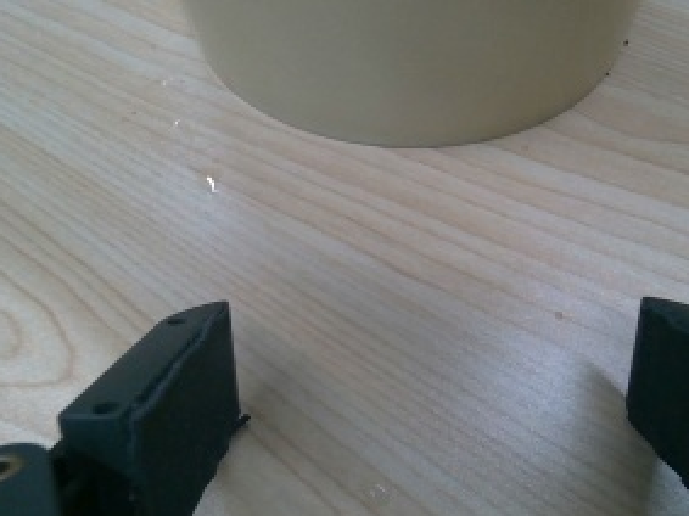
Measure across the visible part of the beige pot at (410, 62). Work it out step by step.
Real size ~ 10.7 cm
Opposite edges: (217, 74), (607, 74)
Size in the image = 607 - 217 = 390 px
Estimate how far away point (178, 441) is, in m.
0.06
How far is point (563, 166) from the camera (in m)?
0.13
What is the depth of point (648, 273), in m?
0.12
